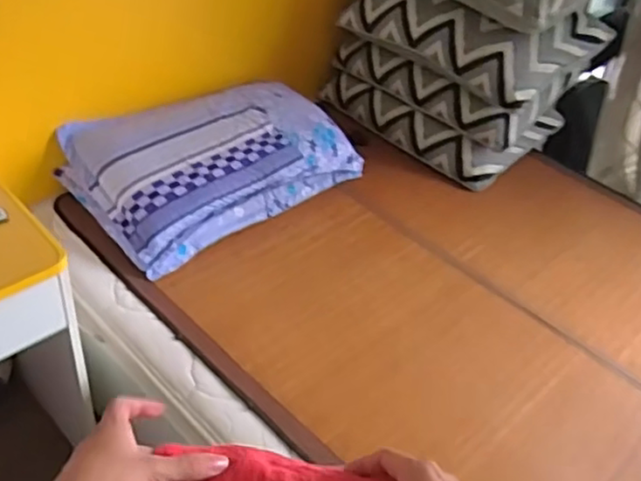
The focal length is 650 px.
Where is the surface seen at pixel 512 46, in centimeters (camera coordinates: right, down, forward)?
(51.4, -51.9, 175.0)

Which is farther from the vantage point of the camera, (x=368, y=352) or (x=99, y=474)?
(x=368, y=352)

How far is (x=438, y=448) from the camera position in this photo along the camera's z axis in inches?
52.01

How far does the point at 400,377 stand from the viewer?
4.659 ft

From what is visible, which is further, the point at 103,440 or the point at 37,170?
the point at 37,170

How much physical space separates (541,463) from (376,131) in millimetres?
1176

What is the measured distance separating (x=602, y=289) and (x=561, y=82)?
700 millimetres

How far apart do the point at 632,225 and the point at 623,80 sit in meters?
0.663

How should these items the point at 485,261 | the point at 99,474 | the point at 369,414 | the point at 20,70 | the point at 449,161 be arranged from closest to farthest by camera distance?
the point at 99,474, the point at 369,414, the point at 20,70, the point at 485,261, the point at 449,161

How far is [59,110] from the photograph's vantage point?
1.617m

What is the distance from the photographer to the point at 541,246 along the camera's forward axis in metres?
1.764

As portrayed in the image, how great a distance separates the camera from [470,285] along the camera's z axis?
5.350 ft

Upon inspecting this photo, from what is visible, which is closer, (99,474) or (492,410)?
(99,474)

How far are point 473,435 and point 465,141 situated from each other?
36.66 inches

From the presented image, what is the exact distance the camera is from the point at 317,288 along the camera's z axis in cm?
154.2

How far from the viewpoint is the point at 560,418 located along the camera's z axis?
1351 millimetres

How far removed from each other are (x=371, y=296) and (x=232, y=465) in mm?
1091

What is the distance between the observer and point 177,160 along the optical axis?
159.2 centimetres

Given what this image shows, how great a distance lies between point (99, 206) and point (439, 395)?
0.907 m

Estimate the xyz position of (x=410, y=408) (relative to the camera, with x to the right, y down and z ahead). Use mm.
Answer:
(189, 355, 1378)

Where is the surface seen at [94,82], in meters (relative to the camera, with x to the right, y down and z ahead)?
(-0.574, -0.401, 1.659)

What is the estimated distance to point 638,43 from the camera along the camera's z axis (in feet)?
7.092

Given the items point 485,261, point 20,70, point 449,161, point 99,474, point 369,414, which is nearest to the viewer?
point 99,474
